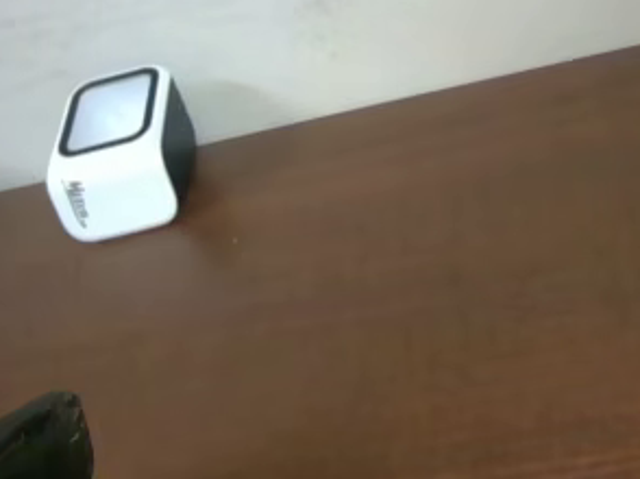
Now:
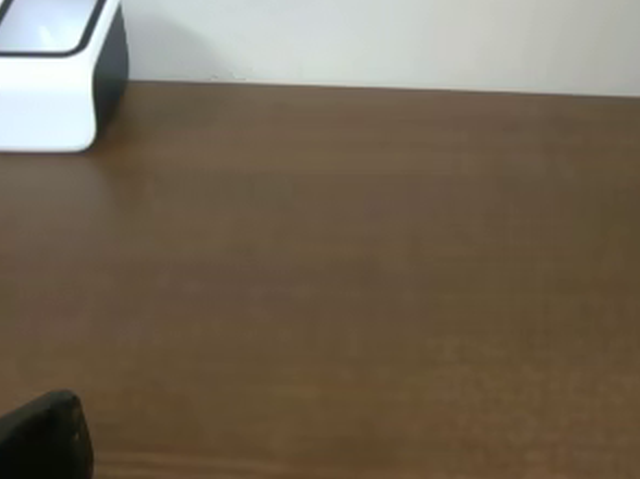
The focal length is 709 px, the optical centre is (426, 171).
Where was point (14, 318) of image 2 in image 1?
[138, 391]
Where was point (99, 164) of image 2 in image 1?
[186, 231]
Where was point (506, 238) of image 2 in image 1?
[583, 209]
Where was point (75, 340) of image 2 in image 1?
[194, 400]
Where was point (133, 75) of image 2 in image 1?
[200, 140]
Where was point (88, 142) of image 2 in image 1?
[172, 213]
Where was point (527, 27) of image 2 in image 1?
out of view
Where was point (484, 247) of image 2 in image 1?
[563, 223]
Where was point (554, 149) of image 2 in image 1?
[616, 107]
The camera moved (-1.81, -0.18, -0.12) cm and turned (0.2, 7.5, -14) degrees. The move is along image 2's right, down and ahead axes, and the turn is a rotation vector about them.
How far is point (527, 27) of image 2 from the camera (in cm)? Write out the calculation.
In image 1: out of view, so can't triangulate
Depth ≈ 61.3 cm
